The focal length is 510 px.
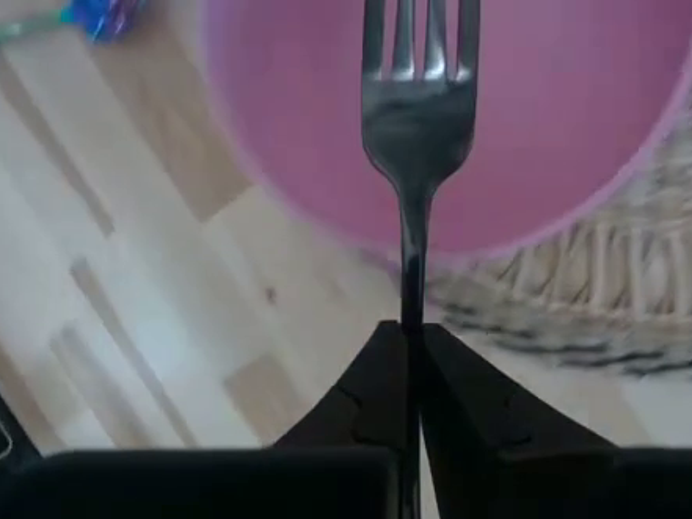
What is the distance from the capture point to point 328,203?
7.03 inches

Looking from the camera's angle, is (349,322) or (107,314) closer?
(349,322)

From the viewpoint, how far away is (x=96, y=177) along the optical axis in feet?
0.917

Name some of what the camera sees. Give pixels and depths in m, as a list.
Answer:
- dark metal fork (418,115): 0.105 m

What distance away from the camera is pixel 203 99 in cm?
25.3

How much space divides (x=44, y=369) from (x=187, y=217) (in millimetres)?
143

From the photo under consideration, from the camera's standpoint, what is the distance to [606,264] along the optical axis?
0.212 m

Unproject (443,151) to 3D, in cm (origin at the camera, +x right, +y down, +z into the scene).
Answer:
(2.0, -2.2, 10.4)

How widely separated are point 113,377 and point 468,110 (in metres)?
0.274

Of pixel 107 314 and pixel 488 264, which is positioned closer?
pixel 488 264

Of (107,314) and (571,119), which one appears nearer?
(571,119)

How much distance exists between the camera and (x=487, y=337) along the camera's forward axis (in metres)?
0.233

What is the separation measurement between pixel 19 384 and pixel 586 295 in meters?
0.333

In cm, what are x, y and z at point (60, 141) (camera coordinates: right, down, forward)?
(-15.7, -6.5, 28.2)

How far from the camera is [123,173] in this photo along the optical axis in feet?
0.900

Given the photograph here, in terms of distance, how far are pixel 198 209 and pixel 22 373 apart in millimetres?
168

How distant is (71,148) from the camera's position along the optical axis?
0.921 ft

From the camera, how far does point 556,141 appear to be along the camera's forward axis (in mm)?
171
